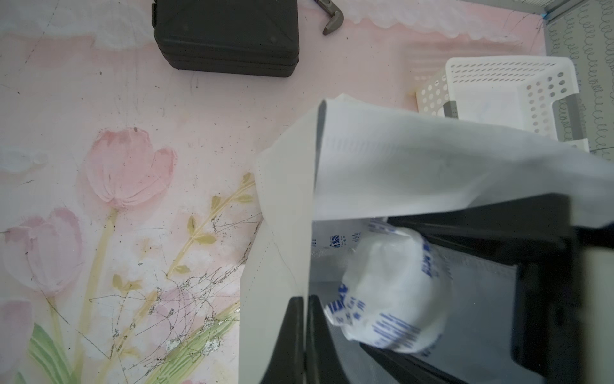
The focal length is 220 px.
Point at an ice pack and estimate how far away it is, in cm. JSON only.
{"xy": [392, 292], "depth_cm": 10.8}
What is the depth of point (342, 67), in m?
0.389
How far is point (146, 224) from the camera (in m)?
0.304
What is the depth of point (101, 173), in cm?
29.7
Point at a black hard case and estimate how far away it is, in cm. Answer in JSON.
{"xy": [226, 36], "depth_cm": 28.3}
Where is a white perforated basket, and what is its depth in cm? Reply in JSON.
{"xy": [498, 90], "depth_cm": 46.1}
